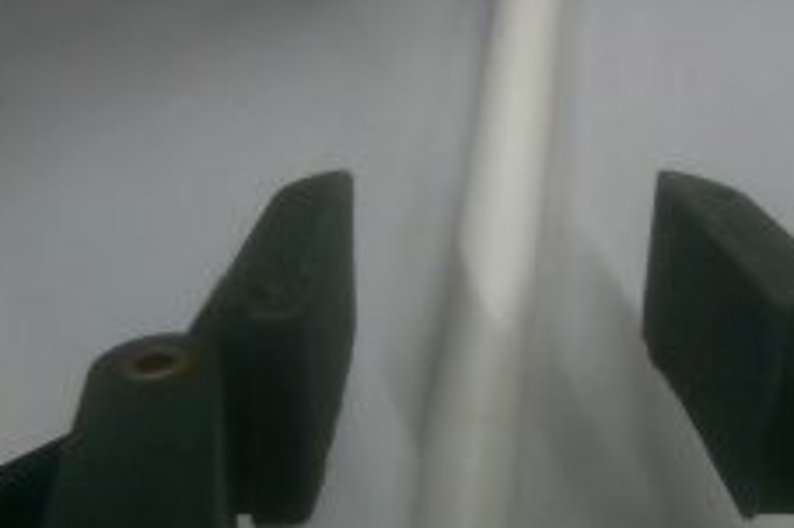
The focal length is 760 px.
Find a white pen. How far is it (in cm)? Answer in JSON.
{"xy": [501, 180], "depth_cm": 12.2}
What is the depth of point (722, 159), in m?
0.133
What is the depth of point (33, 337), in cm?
12.7
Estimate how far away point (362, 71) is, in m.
0.152
